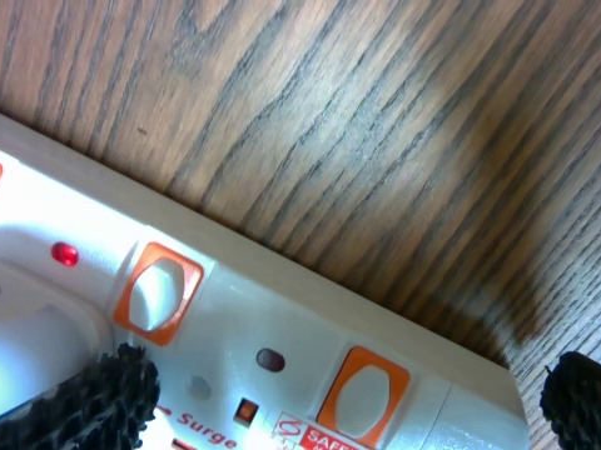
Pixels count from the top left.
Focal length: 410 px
Query: What would it take, sideways and vertically, for the arm to point at the white plug block at (158, 288)?
A. 2in to the right, then 1in up
B. 2in to the left, then 1in up
Result: B.
